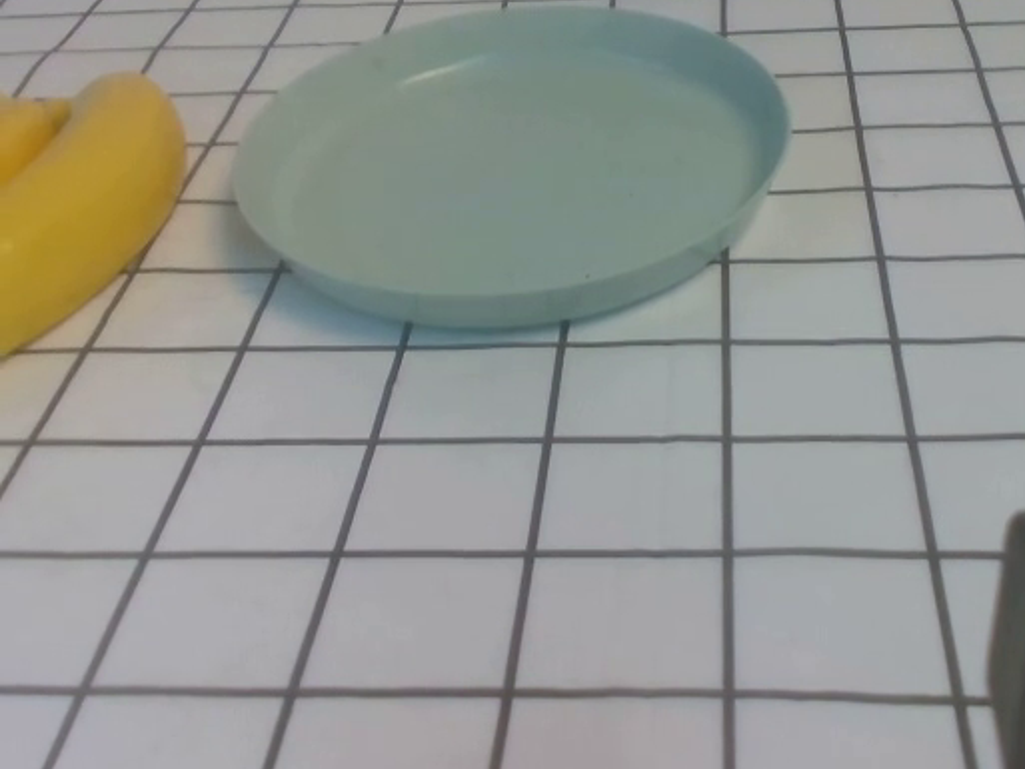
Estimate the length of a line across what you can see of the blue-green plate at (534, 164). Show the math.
Real size ~ 18.2 cm
Edges: (235, 196), (786, 141)
Size in pixels = sqrt((786 - 235)**2 + (196 - 141)**2) = 554 px
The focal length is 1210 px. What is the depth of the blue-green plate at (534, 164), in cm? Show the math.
Distance = focal length * real size / size in pixels = 1210 * 18.2 / 554 = 39.8 cm
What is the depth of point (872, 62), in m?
0.475
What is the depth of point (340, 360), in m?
0.354
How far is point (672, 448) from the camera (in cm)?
31.9
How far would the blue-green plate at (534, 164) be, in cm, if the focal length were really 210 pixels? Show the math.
Distance = focal length * real size / size in pixels = 210 * 18.2 / 554 = 6.9 cm
